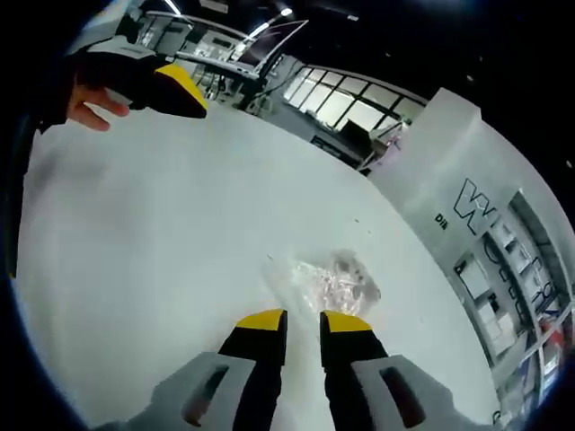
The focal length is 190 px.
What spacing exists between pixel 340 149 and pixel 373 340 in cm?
259.9

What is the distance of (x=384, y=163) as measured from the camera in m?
2.482

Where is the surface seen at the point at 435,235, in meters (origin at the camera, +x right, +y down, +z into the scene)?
(1.827, 0.145, 2.080)

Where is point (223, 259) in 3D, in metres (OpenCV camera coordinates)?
(-0.060, 0.028, 0.141)

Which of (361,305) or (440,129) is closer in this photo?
(361,305)

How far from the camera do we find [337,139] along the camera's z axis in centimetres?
232.7

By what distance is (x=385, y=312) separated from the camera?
215 mm

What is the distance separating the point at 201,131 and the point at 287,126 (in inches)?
103.09

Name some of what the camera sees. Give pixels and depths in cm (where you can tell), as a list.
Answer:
- bag (334, 281): 19.0 cm
- tabletop (134, 224)

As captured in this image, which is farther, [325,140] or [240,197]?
[325,140]

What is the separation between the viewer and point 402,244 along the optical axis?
0.510 metres

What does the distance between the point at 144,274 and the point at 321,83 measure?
18.953 feet

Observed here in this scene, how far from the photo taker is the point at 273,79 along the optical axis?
387.2cm

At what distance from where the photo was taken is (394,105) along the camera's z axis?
3008 millimetres

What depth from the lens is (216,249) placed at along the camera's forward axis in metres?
0.143

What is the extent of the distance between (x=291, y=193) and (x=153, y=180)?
0.203 meters

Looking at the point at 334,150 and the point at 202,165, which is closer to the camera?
the point at 202,165

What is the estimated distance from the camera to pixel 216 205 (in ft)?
0.589
